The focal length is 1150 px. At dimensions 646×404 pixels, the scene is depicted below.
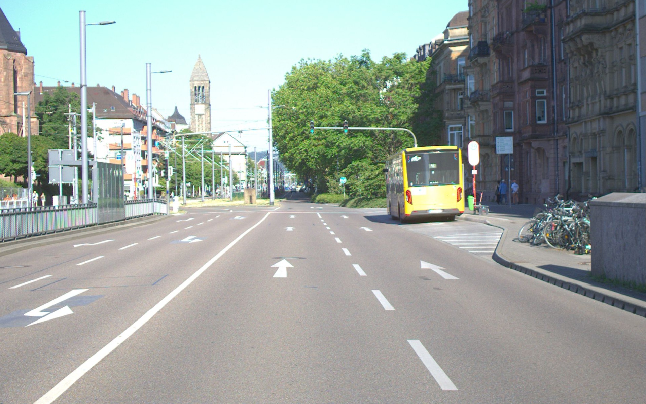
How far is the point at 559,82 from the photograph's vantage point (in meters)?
70.9

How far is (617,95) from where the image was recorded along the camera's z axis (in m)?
58.0

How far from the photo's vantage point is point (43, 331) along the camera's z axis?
1320 centimetres

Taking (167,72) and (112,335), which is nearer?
(112,335)

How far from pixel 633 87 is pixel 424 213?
14984 mm

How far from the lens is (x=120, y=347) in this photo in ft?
37.4

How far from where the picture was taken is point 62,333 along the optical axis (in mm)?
12915

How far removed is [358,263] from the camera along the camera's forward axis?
24.2 m

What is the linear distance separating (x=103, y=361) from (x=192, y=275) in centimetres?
1035

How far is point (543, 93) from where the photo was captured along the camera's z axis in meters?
71.0

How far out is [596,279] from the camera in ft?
61.0

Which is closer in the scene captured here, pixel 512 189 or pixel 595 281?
pixel 595 281

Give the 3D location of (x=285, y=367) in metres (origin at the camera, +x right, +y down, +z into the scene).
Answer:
(-0.31, 1.49, 10.16)

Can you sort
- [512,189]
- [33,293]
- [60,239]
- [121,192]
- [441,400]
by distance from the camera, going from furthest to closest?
[512,189] > [121,192] > [60,239] > [33,293] > [441,400]

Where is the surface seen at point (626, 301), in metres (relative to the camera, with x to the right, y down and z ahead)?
(4.08, 1.37, 15.36)

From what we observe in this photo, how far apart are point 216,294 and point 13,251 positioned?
1504cm

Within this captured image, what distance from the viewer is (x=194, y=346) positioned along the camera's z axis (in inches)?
455

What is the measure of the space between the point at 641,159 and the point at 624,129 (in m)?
2.29

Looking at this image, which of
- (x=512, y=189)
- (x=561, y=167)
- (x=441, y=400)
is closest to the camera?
(x=441, y=400)

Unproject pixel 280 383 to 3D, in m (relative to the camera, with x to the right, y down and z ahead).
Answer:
(-0.33, 1.50, 9.38)

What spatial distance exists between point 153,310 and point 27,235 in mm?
20786

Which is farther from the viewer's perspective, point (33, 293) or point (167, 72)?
point (167, 72)

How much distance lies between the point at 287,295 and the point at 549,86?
185 feet
